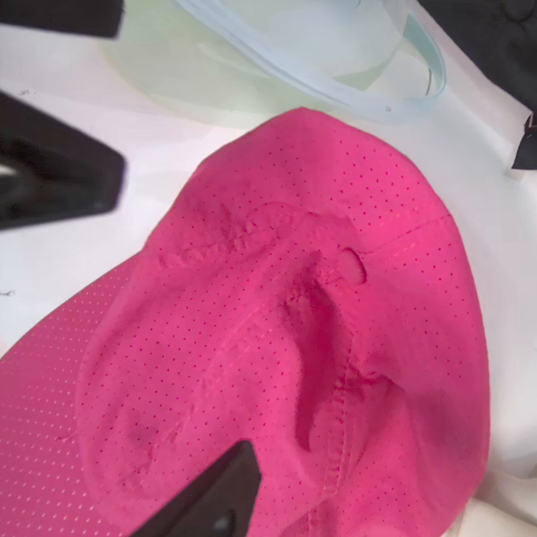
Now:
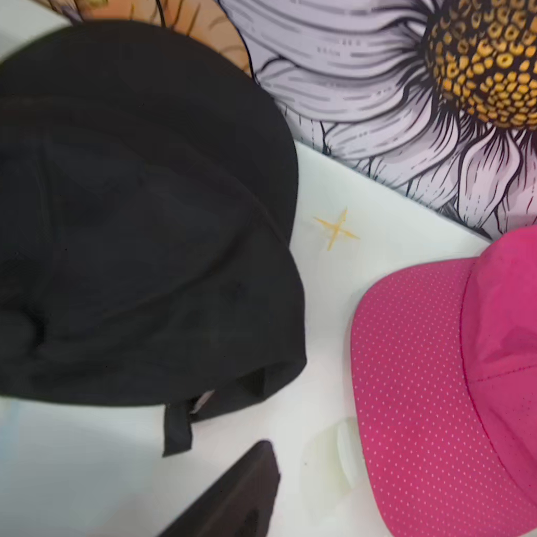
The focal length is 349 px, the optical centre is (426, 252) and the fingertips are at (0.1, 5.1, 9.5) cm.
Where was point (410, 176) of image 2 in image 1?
out of view
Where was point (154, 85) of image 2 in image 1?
out of view
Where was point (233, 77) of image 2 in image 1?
out of view
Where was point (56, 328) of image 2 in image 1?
out of view
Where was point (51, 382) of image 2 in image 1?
[514, 56]
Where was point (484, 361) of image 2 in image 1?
out of view
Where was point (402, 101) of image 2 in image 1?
out of view
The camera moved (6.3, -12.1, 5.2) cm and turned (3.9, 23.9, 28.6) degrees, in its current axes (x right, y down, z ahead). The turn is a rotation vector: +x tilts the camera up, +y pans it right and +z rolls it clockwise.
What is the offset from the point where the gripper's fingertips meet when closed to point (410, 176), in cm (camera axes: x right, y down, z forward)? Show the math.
Match in image 1: out of view, so can't triangulate
Depth ≈ 27.8 cm
Right of the camera ≈ -1.3 cm
Down from the camera ≈ -5.7 cm
Offset = (right, down, depth) − fingertips = (-1.3, -5.7, 27.8) − (0.1, 5.1, 9.5) = (-1.4, -10.8, 18.3) cm
Between the fingers? no
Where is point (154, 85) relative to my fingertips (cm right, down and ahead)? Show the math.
Match in image 1: out of view, so can't triangulate
Depth ≈ 18.9 cm
Right of the camera ≈ -14.7 cm
Down from the camera ≈ -8.5 cm
Offset = (right, down, depth) − fingertips = (-14.7, -8.5, 18.9) − (0.1, 5.1, 9.5) = (-14.8, -13.6, 9.4) cm
Between the fingers? no
